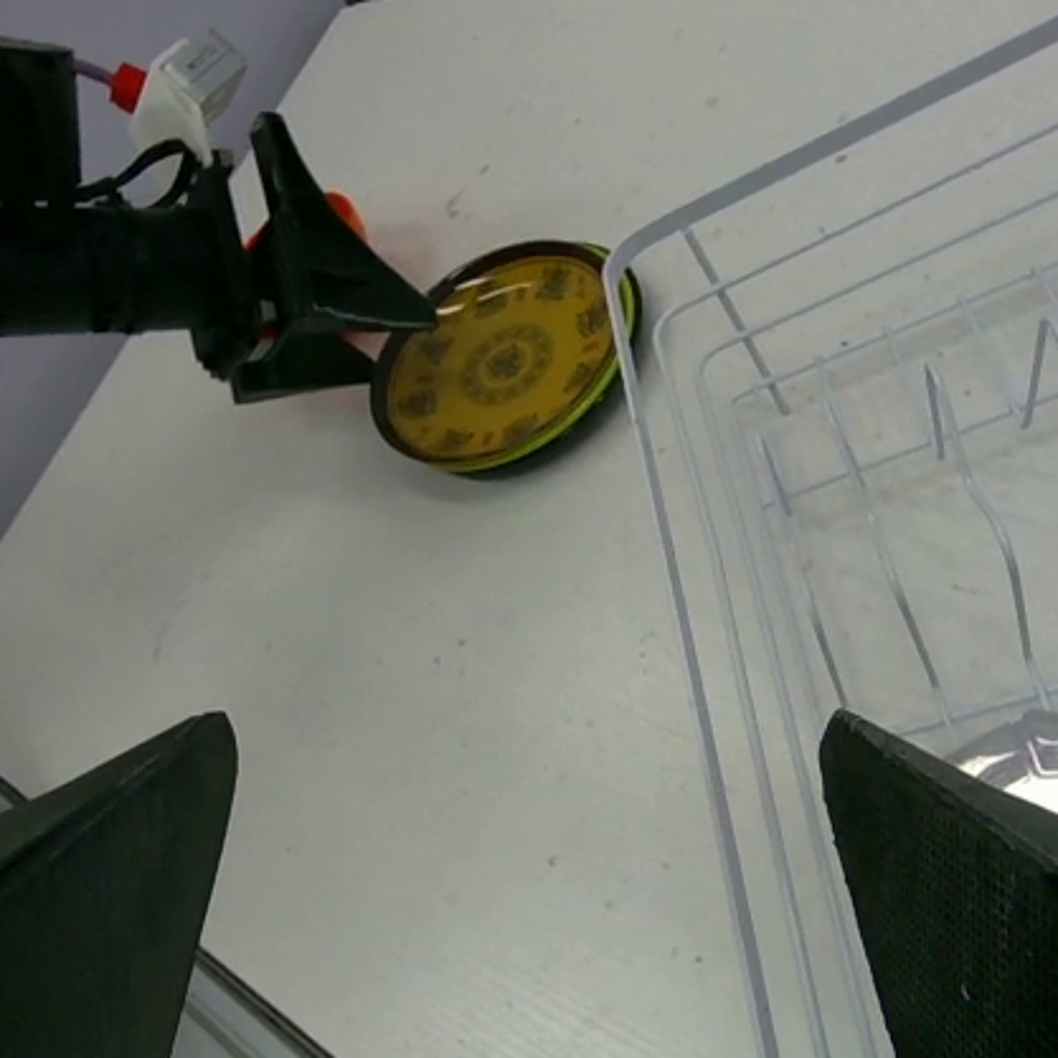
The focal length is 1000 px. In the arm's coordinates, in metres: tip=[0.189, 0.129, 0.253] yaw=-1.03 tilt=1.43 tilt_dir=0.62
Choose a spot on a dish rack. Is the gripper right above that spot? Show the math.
Dish rack: at (980, 478)
Going straight down, the gripper lands at: (902, 952)
Offset right in the image ~ 0.062 m
Offset up in the image ~ 0.171 m
Image right, in the arm's axes = (cos(yaw), sin(yaw)) = (cos(-1.03), sin(-1.03)) = (0.515, -0.857)
Image up, in the arm's axes = (-sin(yaw), cos(yaw)) = (0.857, 0.515)
Move = offset right * image right + offset up * image up = 0.062 * (0.515, -0.857) + 0.171 * (0.857, 0.515) = (0.178, 0.035) m
New position = tip + move = (0.189, 0.129) + (0.178, 0.035) = (0.367, 0.164) m
Distance to move = sqrt(0.178**2 + 0.035**2) = 0.181 m
Lined up (within 0.02 m)? 0.181 >= 0.02, so no
